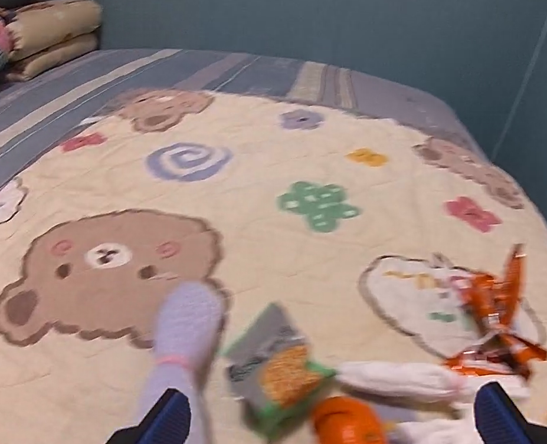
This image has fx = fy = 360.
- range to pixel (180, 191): 17.0 inches
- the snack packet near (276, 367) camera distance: 8.3 inches
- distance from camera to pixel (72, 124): 27.7 inches
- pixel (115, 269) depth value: 12.6 inches
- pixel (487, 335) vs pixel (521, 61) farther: pixel (521, 61)
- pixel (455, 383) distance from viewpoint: 8.4 inches
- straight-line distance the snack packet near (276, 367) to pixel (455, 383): 5.1 inches
